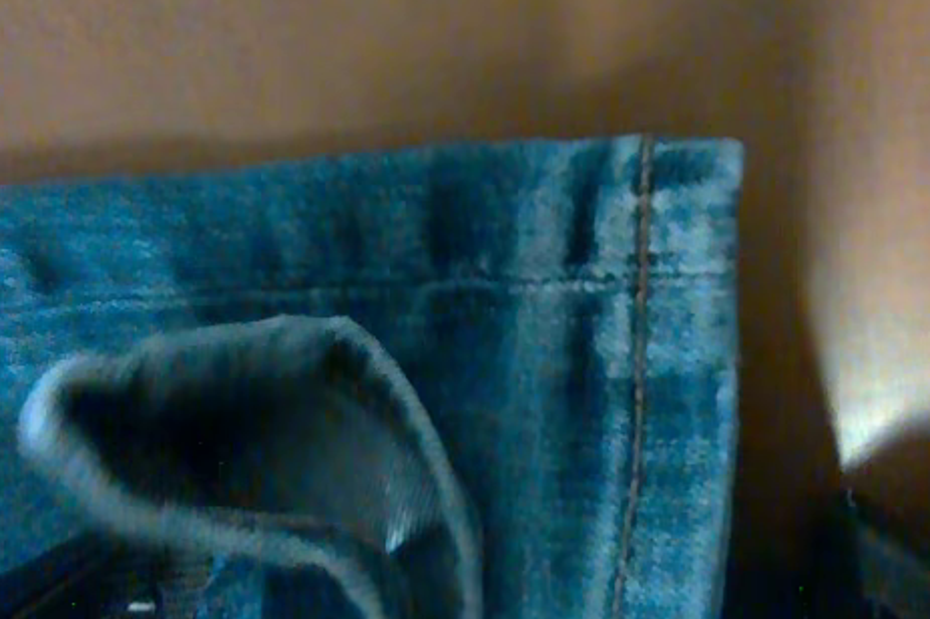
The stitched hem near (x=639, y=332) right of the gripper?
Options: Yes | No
Yes
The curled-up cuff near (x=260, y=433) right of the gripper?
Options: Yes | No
No
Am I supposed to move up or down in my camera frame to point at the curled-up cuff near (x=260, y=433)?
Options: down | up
up
